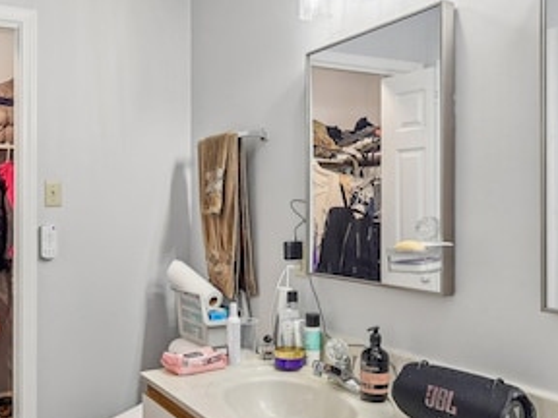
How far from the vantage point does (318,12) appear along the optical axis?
1.88 meters

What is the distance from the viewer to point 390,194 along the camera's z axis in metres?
1.72

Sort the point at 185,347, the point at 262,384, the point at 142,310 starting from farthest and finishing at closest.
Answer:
1. the point at 142,310
2. the point at 185,347
3. the point at 262,384

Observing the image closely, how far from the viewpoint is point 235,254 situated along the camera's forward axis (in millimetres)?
2332

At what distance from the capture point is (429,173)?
1.59 meters

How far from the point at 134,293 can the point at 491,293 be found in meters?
1.71

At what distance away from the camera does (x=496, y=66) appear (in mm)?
1447

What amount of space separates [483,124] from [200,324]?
1229 mm

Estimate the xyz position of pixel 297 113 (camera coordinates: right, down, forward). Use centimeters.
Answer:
(6, -33, 212)

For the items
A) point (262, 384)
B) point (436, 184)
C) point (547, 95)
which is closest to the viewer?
point (547, 95)

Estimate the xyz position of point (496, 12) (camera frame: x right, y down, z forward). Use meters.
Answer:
(0.49, -0.45, 1.45)

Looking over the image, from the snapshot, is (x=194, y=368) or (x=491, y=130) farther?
(x=194, y=368)

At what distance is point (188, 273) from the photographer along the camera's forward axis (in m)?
2.41

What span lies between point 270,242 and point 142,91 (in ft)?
3.24

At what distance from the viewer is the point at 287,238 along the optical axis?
85.4 inches

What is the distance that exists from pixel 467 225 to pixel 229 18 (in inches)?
57.2

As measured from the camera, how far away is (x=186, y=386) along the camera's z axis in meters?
1.75

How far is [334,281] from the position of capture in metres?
1.95

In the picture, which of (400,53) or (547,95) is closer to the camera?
(547,95)

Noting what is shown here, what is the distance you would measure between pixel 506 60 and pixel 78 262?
6.15 ft

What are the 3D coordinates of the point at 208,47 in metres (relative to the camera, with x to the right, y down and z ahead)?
(-0.31, -0.71, 2.69)

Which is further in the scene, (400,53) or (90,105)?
(90,105)

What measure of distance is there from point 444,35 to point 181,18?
1618 mm
